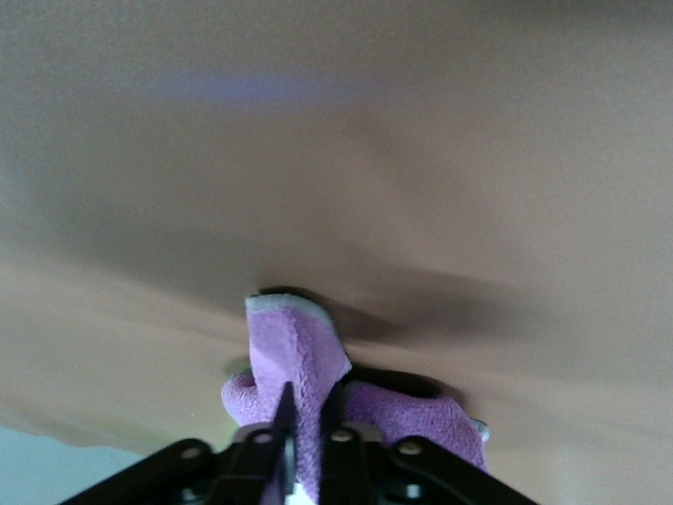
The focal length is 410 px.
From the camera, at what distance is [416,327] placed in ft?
0.478

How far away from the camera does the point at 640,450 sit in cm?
18.2

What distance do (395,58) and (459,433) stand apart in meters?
0.141

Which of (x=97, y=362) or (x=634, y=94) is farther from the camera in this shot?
(x=97, y=362)

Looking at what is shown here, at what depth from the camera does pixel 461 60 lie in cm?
7.3

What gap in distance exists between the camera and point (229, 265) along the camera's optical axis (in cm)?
14.2

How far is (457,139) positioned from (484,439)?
17.4 cm

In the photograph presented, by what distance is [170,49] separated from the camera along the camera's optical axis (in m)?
0.084

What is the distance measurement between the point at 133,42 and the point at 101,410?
0.434m

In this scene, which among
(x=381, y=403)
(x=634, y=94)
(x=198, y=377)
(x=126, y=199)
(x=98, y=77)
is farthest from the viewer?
(x=198, y=377)

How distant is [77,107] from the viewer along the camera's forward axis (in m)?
0.102

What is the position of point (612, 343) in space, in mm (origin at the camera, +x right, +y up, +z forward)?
(86, -28, 126)

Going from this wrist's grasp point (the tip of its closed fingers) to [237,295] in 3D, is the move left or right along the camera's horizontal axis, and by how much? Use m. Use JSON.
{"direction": "left", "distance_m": 0.029}

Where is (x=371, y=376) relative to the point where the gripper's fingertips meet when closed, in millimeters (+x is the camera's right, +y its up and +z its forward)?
(26, 4, 22)

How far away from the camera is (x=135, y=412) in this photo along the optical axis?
0.379m

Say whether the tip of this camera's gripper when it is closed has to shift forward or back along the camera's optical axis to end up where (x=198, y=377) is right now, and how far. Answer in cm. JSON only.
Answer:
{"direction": "forward", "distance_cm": 8.4}

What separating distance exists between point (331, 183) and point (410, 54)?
3.7 centimetres

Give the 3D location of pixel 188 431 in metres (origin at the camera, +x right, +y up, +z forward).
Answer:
(-0.144, -0.171, 0.388)

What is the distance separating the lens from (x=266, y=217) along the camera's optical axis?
0.387 feet

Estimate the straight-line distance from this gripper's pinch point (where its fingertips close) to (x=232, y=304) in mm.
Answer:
51

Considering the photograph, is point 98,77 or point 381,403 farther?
point 381,403

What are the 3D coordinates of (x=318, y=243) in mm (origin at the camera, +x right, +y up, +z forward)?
(-6, 3, 122)

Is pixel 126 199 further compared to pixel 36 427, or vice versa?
pixel 36 427

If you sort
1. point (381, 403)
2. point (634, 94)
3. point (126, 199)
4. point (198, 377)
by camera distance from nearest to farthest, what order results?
point (634, 94) → point (126, 199) → point (381, 403) → point (198, 377)

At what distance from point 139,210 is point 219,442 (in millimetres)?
332

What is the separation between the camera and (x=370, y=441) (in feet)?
0.400

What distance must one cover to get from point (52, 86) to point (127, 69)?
2.5 centimetres
